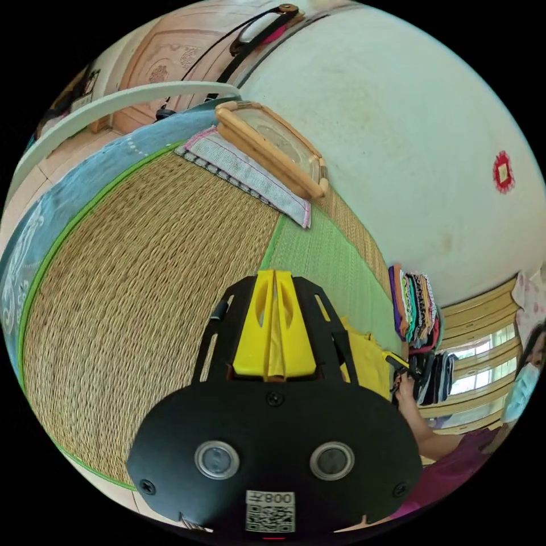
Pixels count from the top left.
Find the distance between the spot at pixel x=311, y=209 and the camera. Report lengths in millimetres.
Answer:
611mm
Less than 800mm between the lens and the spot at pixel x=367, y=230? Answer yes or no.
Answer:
no
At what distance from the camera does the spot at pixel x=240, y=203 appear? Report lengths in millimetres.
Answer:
384mm
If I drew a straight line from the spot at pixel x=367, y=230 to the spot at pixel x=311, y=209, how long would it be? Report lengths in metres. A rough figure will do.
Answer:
0.75m
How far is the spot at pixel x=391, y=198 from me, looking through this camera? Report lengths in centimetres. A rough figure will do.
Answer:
82cm
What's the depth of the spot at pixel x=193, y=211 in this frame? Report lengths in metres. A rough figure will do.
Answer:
0.29m
